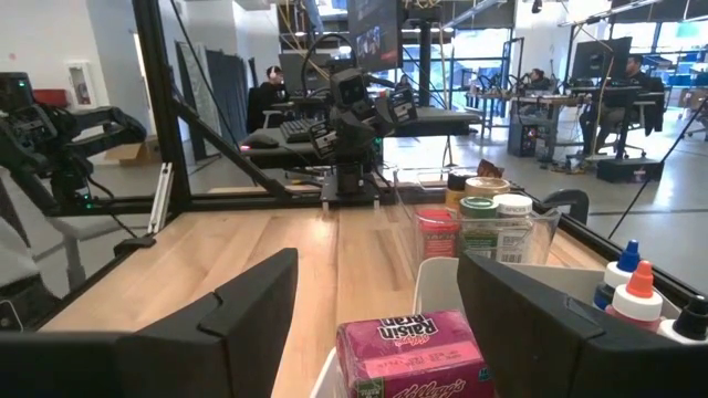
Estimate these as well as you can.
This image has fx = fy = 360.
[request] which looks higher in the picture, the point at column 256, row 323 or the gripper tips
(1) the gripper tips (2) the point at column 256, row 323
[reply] (1)
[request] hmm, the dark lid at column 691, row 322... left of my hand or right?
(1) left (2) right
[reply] (2)
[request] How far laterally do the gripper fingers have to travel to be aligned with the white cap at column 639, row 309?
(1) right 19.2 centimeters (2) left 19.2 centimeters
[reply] (1)
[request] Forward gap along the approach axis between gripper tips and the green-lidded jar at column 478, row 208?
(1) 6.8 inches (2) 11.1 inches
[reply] (2)
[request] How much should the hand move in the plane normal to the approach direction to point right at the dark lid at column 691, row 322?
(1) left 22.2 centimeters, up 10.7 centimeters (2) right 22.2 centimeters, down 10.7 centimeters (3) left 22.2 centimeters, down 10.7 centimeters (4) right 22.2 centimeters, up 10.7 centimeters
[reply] (2)
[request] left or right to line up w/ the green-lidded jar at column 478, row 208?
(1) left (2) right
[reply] (2)
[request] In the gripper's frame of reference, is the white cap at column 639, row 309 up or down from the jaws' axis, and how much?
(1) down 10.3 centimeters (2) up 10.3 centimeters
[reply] (1)
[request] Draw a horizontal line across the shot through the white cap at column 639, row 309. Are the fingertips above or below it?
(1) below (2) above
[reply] (2)
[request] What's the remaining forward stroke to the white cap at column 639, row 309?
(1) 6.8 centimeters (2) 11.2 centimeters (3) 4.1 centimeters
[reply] (2)
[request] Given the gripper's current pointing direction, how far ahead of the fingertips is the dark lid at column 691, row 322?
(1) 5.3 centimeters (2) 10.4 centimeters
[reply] (2)
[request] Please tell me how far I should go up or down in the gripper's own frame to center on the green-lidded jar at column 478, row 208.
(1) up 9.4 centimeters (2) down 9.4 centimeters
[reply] (2)
